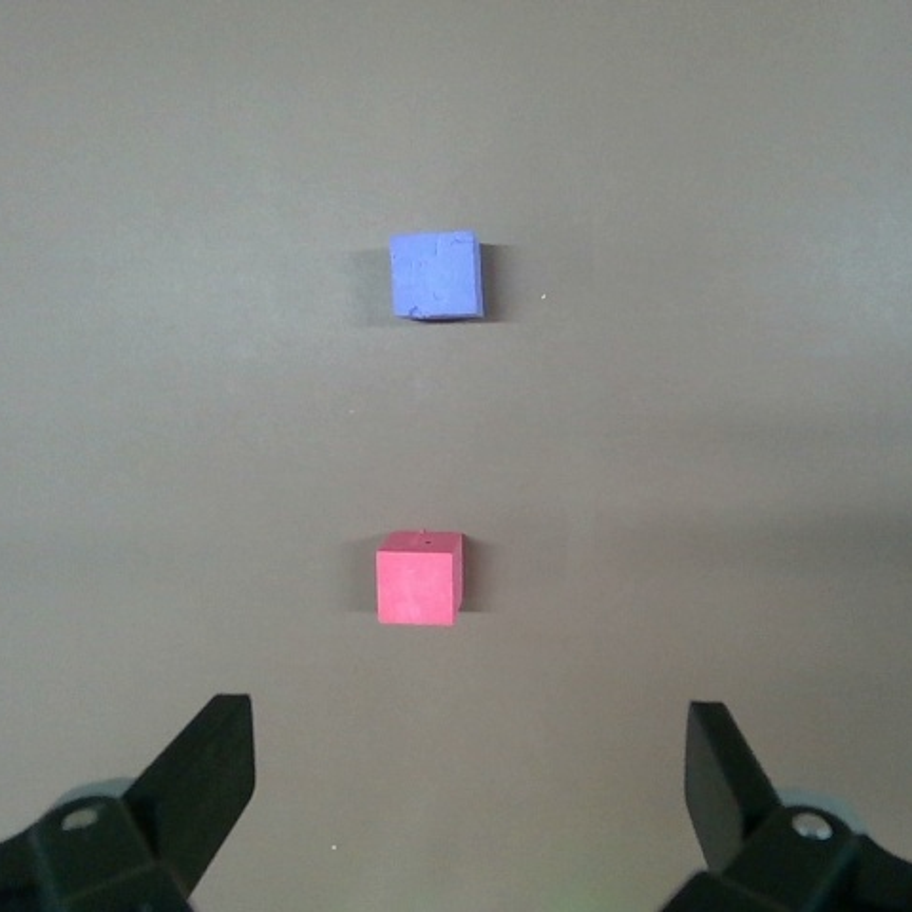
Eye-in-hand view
How far laterally do the gripper fingers have to travel to be aligned with the purple-blue cube at <437, 266> in millimeters?
Answer: left: 48 millimeters
How far does the hand need to go straight ahead to be even with the red-pink cube at <420, 569> in millimeters?
Answer: ~404 millimeters
am i left of the red-pink cube at <420, 569>
Reply YES or NO.
Answer: NO
